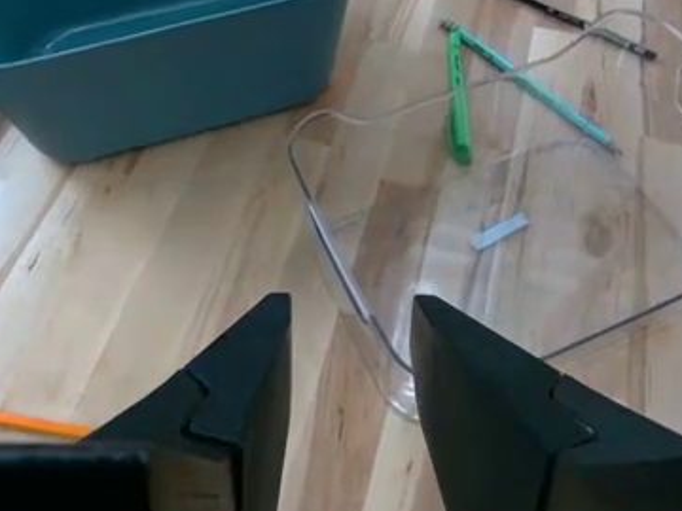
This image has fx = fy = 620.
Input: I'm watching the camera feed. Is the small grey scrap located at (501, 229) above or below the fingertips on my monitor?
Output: Above
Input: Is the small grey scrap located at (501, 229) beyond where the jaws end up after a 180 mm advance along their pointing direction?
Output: Yes
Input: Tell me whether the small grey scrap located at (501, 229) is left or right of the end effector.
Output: right
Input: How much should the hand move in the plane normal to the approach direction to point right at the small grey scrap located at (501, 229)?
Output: 123 mm to the right, then 95 mm down
